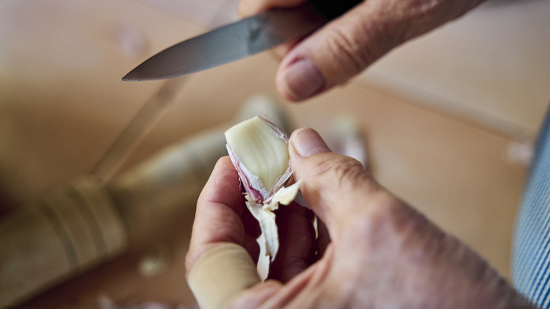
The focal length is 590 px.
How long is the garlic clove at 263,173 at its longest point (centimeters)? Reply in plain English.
The length of the garlic clove at 263,173 is about 5.0 centimetres.

